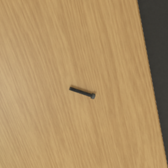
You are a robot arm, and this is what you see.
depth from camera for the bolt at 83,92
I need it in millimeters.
294 mm
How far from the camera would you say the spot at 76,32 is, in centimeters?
27.3 cm
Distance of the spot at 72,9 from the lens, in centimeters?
26.4 cm
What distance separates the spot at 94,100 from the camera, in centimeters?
30.6 cm
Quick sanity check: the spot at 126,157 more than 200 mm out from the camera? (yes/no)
yes
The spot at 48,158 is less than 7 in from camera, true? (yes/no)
no
